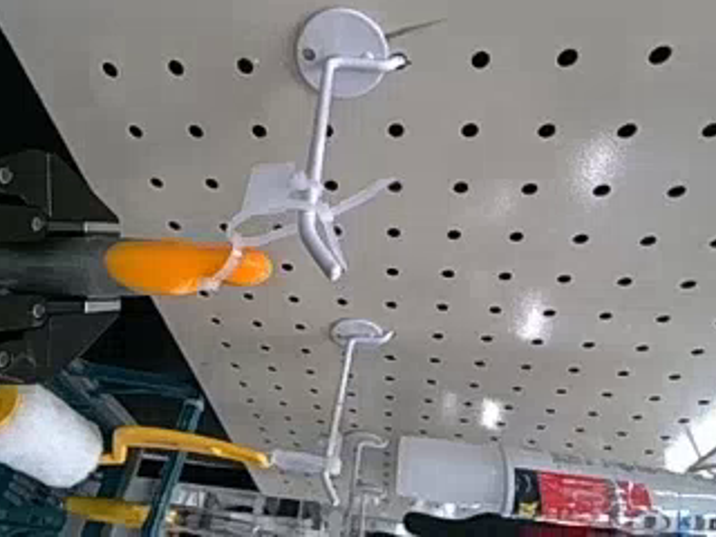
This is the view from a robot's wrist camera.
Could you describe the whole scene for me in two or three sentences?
A pale board full of dark holes fills most of the view, with metal hooks mounted on it. An orange-tipped object with a clear plastic tie is near the upper hook, next to black mechanical parts at the left edge. Lower down there is a fluffy white roller with a yellow frame, along with a pale cylinder that has a red and black label.
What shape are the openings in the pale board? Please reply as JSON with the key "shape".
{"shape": "round"}
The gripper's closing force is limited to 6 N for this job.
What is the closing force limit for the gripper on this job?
The gripper's closing force is limited to 6 N.
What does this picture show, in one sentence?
It shows a perforated display board with metal hooks and hanging items, seen at a tilted angle beside black gripper parts.
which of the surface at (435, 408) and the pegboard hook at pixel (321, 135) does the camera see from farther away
The surface at (435, 408).
